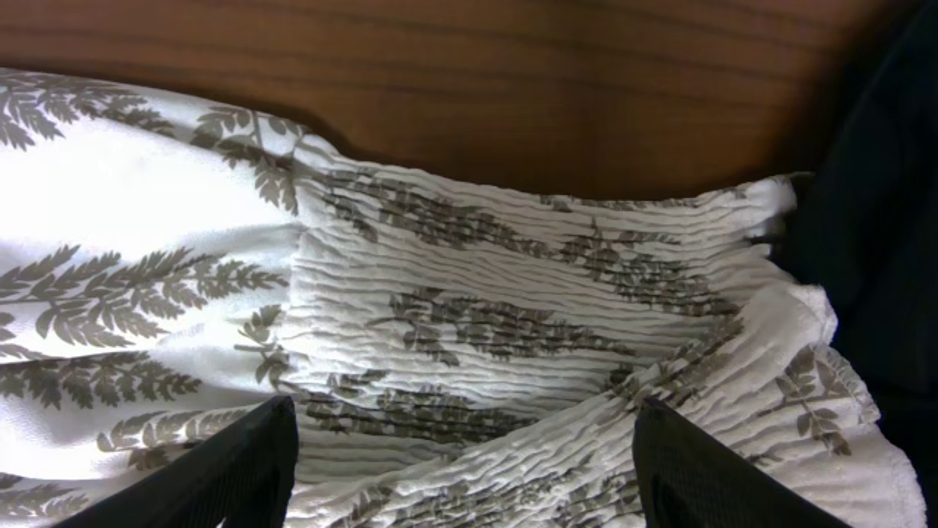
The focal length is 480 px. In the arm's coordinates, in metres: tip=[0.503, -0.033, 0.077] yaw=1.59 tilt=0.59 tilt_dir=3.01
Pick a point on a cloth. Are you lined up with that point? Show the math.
Cloth: at (239, 266)
Spot straight below the gripper: (444, 392)
Error right in the image ~ -0.066 m
Error up in the image ~ 0.041 m
Image right, in the arm's axes = (cos(yaw), sin(yaw)) = (cos(1.59), sin(1.59)) = (-0.019, 1.000)
Image up, in the arm's axes = (-sin(yaw), cos(yaw)) = (-1.000, -0.019)
Move = error right * image right + error up * image up = -0.066 * (-0.019, 1.000) + 0.041 * (-1.000, -0.019) = (-0.040, -0.067) m
Goal = tip + move = (0.503, -0.033) + (-0.040, -0.067) = (0.463, -0.100) m
Length of the move = sqrt((-0.040)**2 + (-0.067)**2) = 0.078 m
Lined up (within 0.02 m)? 0.078 >= 0.02, so no
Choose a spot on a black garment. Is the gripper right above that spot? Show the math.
Black garment: at (861, 244)
Spot straight below the gripper: (444, 392)
Error right in the image ~ 0.152 m
Error up in the image ~ 0.053 m
Image right, in the arm's axes = (cos(yaw), sin(yaw)) = (cos(1.59), sin(1.59)) = (-0.019, 1.000)
Image up, in the arm's axes = (-sin(yaw), cos(yaw)) = (-1.000, -0.019)
Move = error right * image right + error up * image up = 0.152 * (-0.019, 1.000) + 0.053 * (-1.000, -0.019) = (-0.056, 0.151) m
Goal = tip + move = (0.503, -0.033) + (-0.056, 0.151) = (0.447, 0.118) m
Length of the move = sqrt((-0.056)**2 + 0.151**2) = 0.161 m
Lined up (within 0.02 m)? 0.161 >= 0.02, so no
